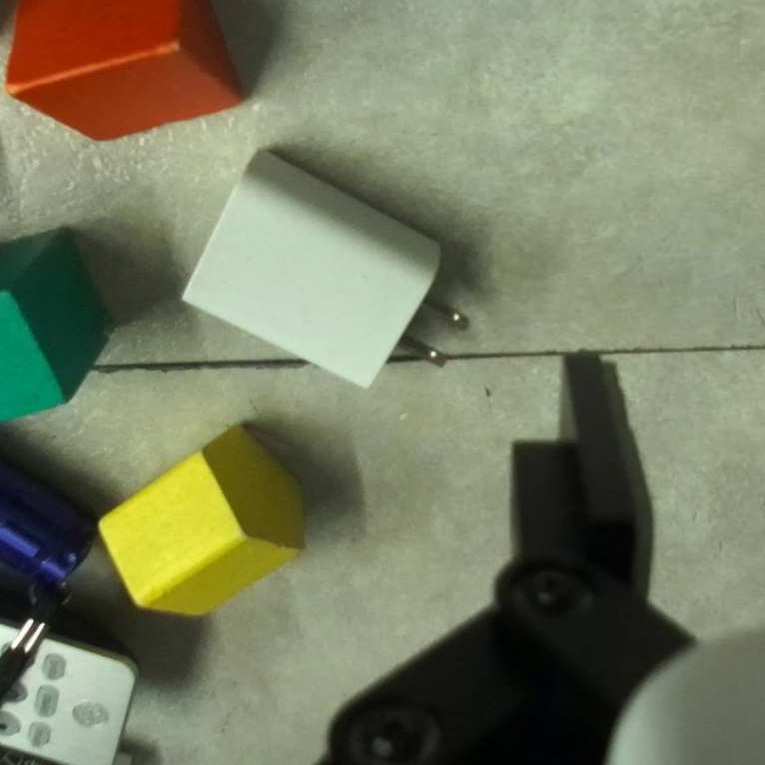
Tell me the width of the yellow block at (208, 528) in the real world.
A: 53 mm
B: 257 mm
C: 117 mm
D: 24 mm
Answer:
A
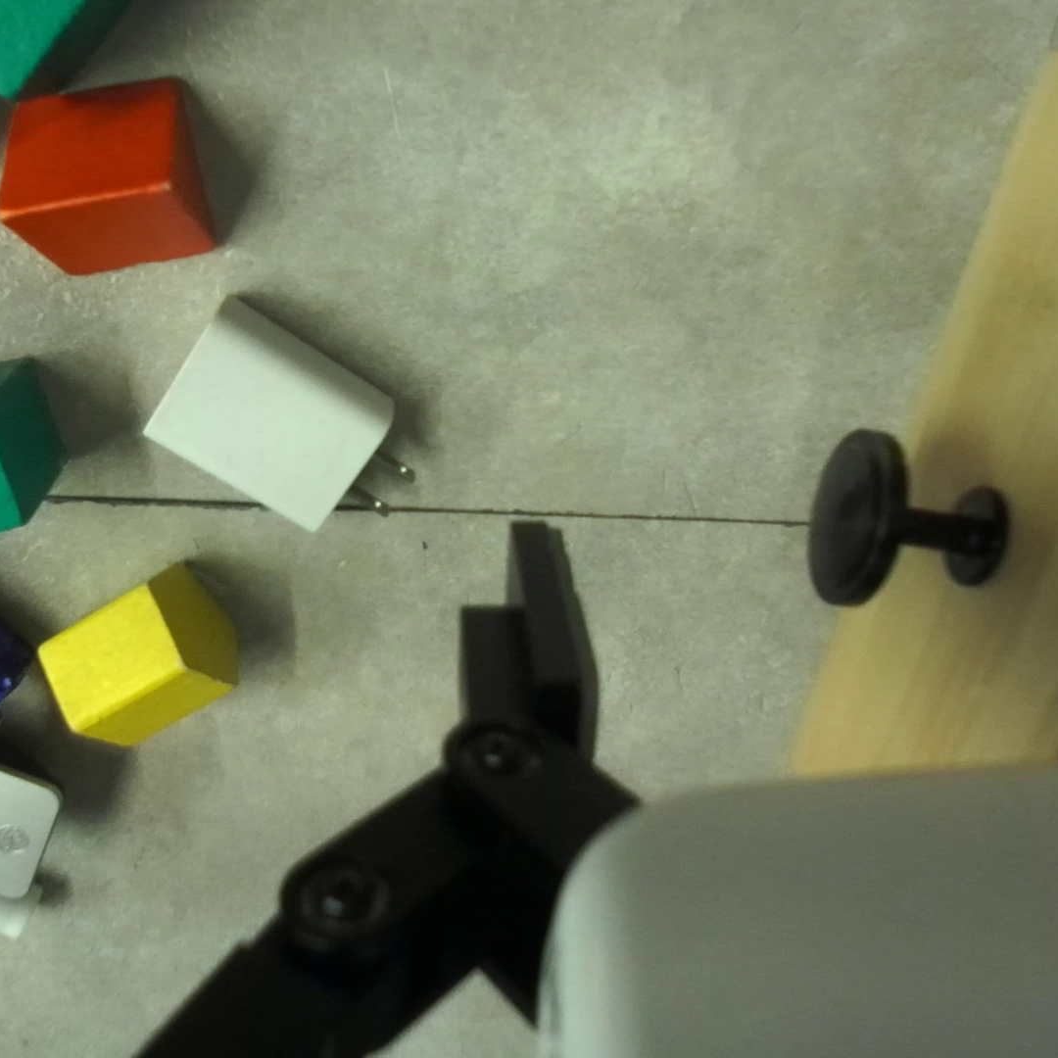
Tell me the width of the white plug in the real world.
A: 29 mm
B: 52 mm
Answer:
B
